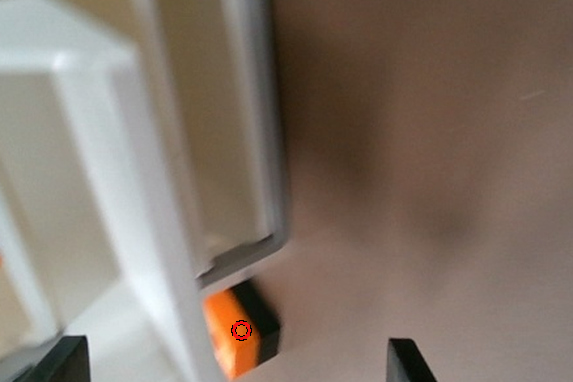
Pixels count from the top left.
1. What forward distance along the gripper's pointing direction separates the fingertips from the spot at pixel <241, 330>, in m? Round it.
0.39
